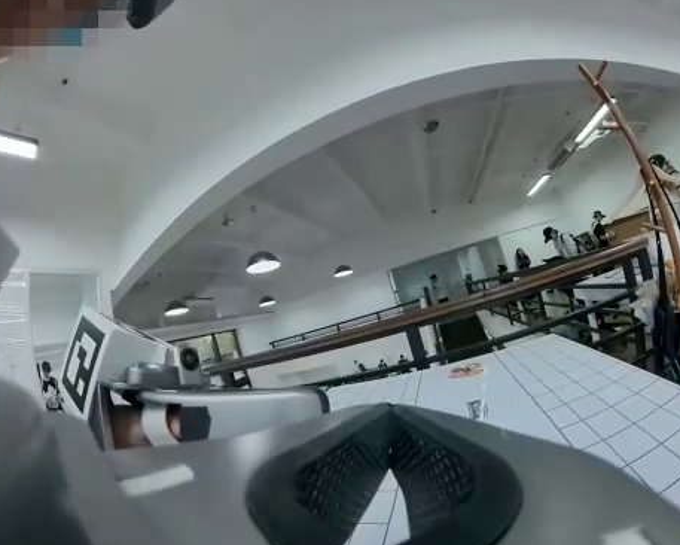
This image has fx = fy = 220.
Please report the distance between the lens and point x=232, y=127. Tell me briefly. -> About 1.55 metres from the camera.
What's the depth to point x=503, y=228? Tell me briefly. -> 4.72 metres from the camera.
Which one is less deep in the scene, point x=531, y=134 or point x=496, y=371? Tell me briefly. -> Point x=496, y=371 is nearer the lens.
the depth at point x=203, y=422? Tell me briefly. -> Depth: 0.09 metres.
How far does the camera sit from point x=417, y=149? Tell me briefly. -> It's roughly 3.54 metres from the lens.
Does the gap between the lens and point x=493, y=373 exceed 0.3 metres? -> yes
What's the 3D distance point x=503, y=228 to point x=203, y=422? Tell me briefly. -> About 6.33 metres apart.
